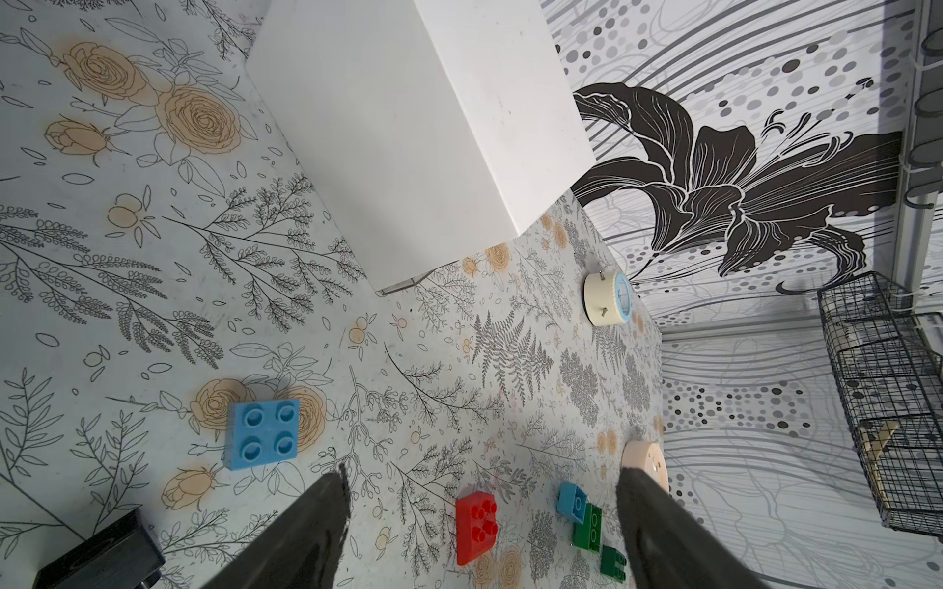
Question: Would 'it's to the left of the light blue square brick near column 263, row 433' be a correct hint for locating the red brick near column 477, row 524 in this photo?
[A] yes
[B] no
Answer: B

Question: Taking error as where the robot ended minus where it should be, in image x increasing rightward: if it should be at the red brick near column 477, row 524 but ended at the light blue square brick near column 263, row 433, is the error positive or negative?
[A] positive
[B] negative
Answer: B

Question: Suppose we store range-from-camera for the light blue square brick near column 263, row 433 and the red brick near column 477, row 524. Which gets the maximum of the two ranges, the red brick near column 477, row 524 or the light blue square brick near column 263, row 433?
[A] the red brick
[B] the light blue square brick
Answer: A

